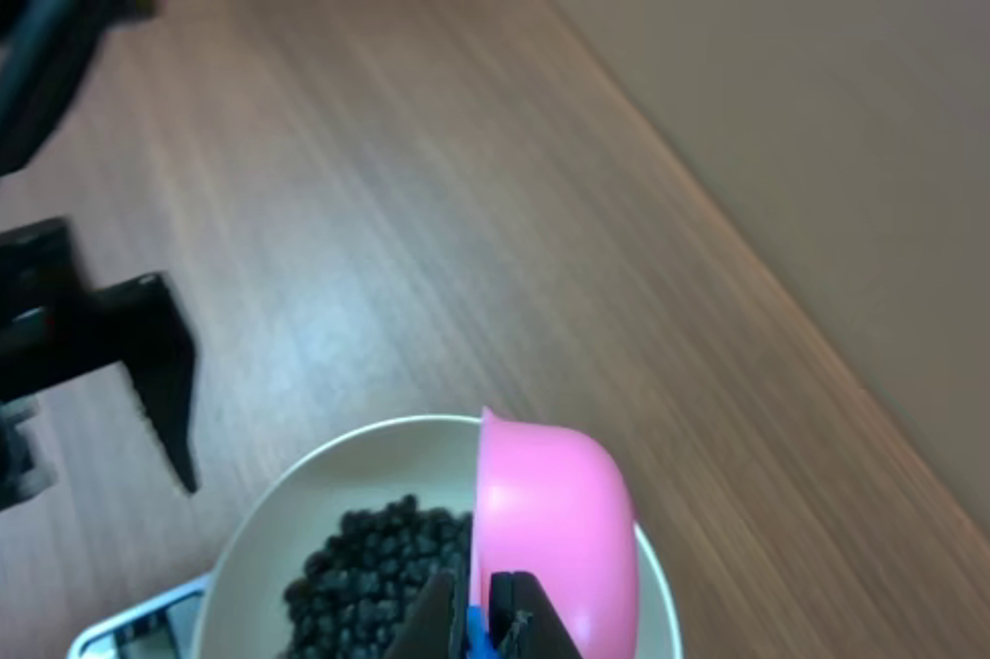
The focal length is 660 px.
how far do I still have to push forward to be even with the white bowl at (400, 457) Something like 165 millimetres.
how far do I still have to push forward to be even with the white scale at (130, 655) Something like 130 millimetres.
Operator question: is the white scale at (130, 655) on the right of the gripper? No.
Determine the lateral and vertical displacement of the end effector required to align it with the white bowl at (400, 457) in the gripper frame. The gripper should go 37 millimetres to the left and 80 millimetres down.
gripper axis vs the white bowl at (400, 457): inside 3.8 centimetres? No.
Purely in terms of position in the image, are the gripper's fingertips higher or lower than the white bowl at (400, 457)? In the image, the gripper's fingertips appear lower than the white bowl at (400, 457).
